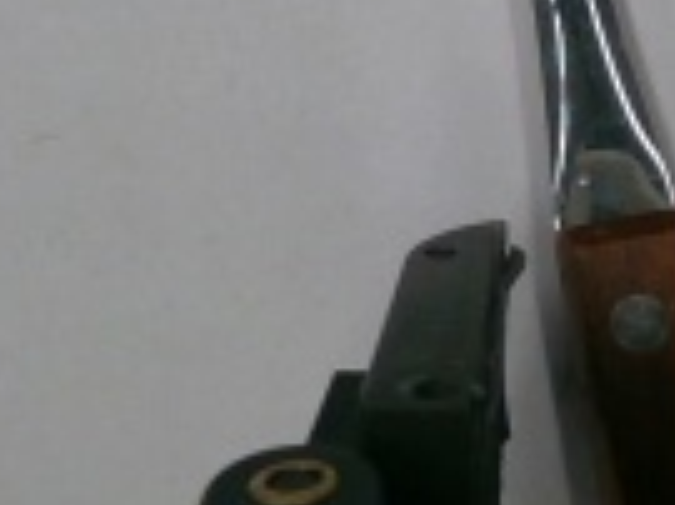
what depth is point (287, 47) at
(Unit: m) 0.118 meters
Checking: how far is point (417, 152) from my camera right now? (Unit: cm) 11.5 centimeters
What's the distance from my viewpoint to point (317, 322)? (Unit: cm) 11.6 centimeters
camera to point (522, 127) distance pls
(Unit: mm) 113 millimeters
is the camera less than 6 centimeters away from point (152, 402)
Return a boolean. false
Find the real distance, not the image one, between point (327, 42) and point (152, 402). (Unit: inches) 1.7 inches
